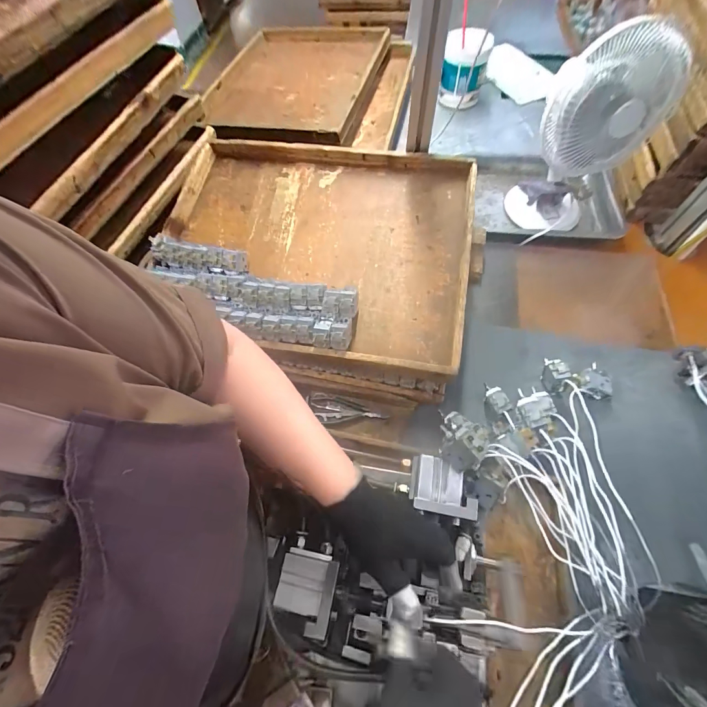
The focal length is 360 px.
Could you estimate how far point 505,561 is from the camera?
0.430 metres

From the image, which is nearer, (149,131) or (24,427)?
(24,427)

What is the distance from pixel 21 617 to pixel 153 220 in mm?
700

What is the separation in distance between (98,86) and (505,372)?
904 mm

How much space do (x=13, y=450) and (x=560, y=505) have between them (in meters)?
0.474

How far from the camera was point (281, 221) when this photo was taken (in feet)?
2.107

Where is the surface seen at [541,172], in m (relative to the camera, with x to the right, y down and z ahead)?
(0.442, -0.425, 0.852)

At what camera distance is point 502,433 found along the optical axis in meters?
0.457

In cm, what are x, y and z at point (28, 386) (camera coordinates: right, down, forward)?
(-15.5, 1.6, 17.3)

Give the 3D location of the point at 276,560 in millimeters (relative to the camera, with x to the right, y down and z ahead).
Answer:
(-101, 270, 473)

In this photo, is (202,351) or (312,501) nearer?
(202,351)

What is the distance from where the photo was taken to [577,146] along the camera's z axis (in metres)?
0.645

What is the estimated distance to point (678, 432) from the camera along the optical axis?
1.790 feet

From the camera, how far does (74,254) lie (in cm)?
22.8

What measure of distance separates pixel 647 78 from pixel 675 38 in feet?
0.165

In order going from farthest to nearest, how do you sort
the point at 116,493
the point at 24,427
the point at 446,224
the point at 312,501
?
the point at 446,224, the point at 312,501, the point at 116,493, the point at 24,427

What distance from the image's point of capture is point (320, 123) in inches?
34.54

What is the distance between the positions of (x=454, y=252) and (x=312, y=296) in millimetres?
250

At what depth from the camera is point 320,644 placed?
407 millimetres

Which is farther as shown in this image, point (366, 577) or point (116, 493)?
point (366, 577)

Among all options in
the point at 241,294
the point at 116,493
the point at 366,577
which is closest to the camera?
the point at 116,493

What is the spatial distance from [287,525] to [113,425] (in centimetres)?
35.0

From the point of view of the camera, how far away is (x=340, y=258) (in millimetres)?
607
